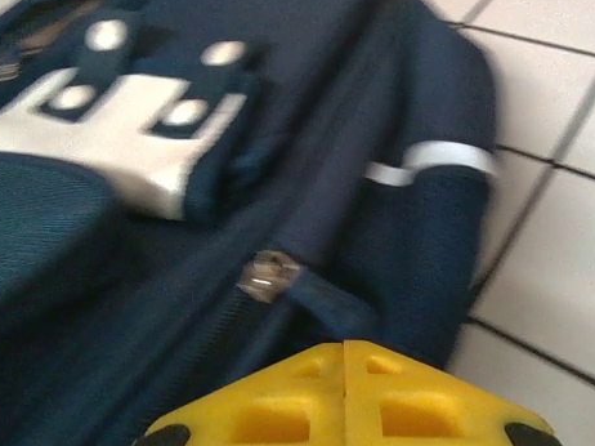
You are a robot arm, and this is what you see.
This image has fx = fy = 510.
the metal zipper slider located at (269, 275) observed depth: 6.1 in
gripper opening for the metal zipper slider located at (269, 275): 0.6 in
